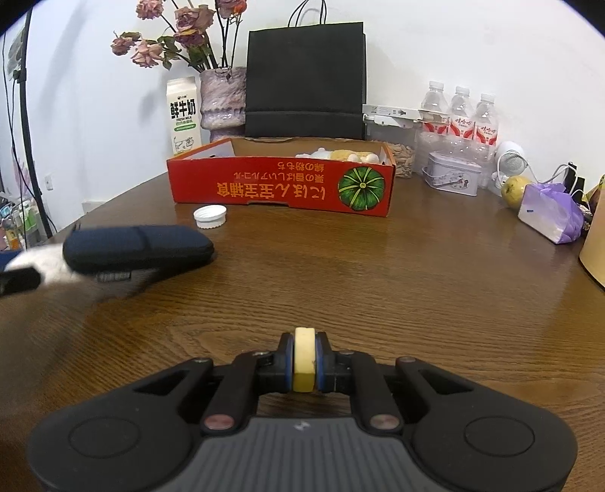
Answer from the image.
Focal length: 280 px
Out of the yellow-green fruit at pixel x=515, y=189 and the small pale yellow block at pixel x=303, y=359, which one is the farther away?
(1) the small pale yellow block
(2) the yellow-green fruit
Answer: 2
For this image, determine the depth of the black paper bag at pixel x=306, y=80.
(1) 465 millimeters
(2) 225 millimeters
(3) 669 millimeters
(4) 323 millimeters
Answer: 1
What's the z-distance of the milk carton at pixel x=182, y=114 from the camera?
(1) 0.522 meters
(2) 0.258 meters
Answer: 1
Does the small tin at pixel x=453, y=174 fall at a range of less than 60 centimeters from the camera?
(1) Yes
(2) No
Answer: 1
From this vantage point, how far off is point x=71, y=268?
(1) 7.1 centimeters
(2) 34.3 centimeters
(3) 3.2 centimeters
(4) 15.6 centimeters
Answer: 4
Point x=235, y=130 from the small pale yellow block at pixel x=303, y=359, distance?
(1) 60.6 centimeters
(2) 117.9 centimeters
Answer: 1
